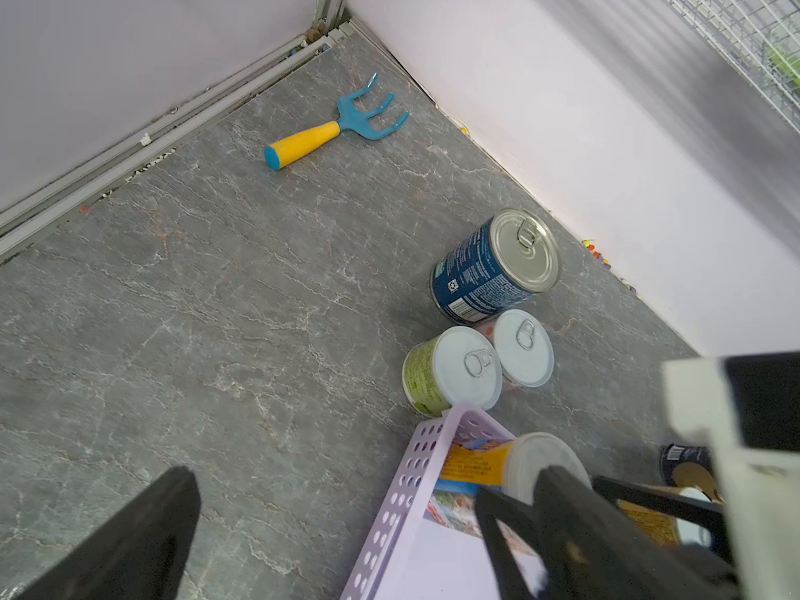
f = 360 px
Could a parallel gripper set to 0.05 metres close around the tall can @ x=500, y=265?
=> No
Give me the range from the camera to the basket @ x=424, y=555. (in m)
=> ~0.315 metres
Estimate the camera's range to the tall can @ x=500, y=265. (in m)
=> ~0.323 metres
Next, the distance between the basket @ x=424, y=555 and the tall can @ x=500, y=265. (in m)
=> ~0.251 metres
